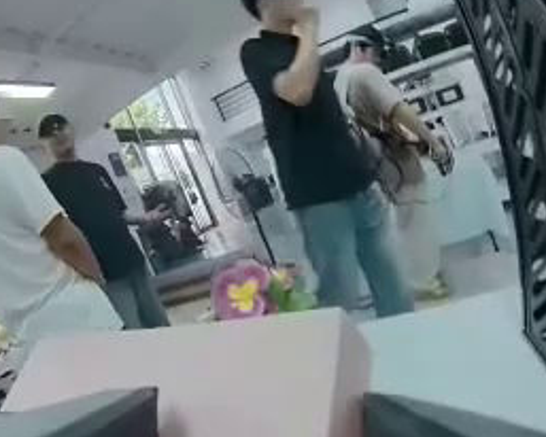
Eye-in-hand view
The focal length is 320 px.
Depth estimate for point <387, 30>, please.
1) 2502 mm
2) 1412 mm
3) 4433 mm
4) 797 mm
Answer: 1
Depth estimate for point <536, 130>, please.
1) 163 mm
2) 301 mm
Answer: 1
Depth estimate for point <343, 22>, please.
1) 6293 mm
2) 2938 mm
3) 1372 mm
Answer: 1
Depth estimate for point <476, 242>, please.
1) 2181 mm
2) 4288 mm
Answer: 1
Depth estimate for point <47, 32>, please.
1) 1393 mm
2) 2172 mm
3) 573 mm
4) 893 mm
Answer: 2
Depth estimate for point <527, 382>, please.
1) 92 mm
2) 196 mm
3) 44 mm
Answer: 2
